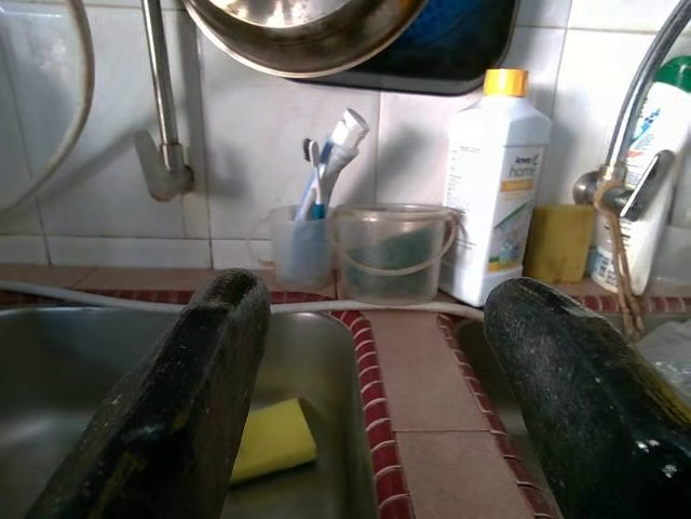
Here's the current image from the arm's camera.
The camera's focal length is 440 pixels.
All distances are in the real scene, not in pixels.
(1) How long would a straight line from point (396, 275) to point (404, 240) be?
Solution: 3.3 cm
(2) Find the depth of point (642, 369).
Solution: 6.5 cm
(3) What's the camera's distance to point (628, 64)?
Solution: 46.5 cm
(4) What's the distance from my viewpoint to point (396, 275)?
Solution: 40.3 cm
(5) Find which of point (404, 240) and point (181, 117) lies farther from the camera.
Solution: point (181, 117)
